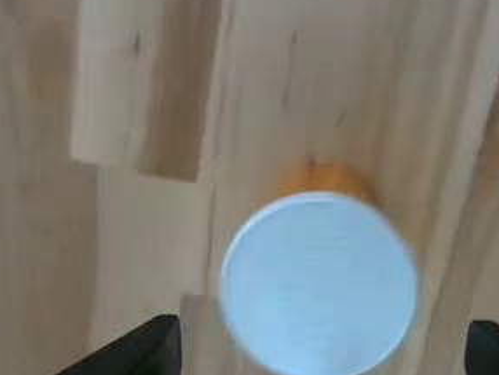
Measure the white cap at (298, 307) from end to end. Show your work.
Actual size ≈ 4.6 cm
Endpoints: (249, 357), (387, 218)
Size in the image = √((387 − 249)² + (357 − 218)²) = 196 px
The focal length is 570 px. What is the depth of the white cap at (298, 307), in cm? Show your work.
Depth = focal length × actual size ÷ size in the image = 570 × 4.6 ÷ 196 = 13.4 cm
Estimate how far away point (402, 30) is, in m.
0.172
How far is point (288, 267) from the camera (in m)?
0.130
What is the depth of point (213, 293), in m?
0.202
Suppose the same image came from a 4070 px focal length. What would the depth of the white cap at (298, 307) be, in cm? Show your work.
Depth = focal length × actual size ÷ size in the image = 4070 × 4.6 ÷ 196 = 95.5 cm
